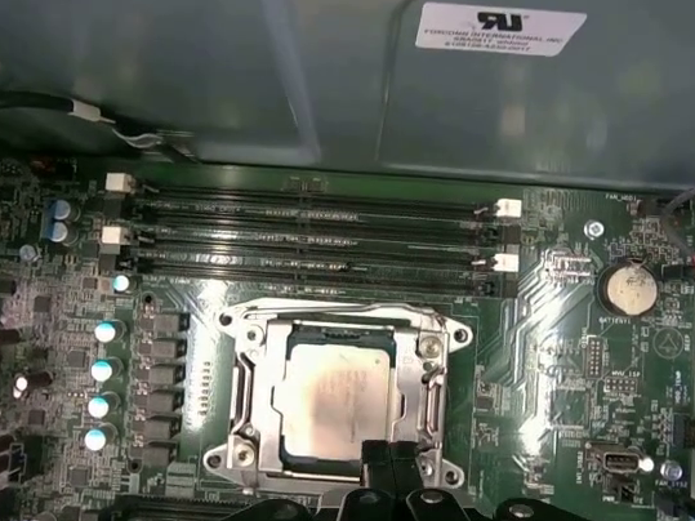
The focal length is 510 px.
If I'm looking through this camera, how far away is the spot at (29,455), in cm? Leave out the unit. 19.8
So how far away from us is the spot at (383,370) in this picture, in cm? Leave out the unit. 19.5
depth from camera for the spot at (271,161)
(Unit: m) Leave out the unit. 0.209
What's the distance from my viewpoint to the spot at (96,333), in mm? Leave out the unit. 197
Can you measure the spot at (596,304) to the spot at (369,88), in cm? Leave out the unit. 13.4
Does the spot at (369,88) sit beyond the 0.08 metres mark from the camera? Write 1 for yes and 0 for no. 1
